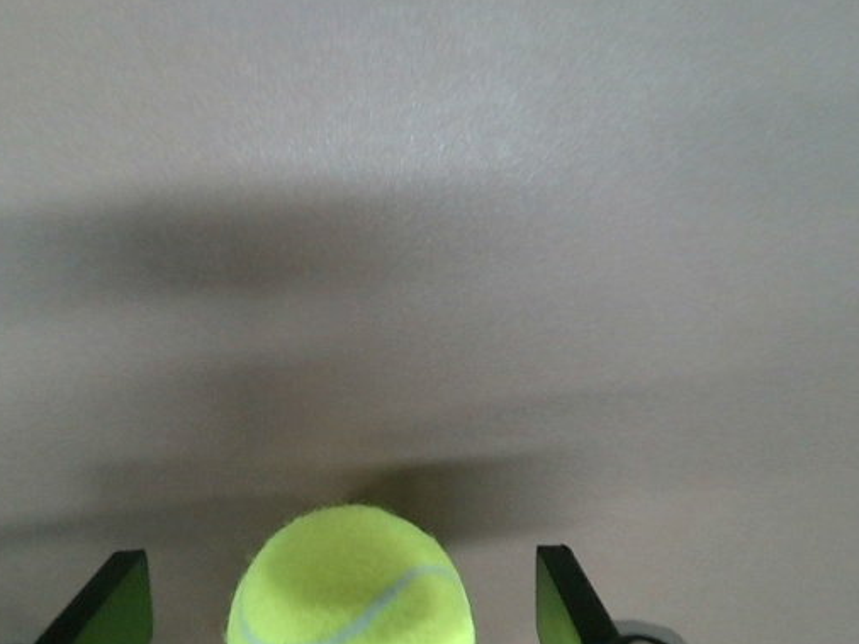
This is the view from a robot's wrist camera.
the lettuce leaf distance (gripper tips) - No lettuce leaf visible.
up-down alignment to the ball at (353, 617), tool frame - Down by 0.010 m.
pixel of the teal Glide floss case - Not in view.
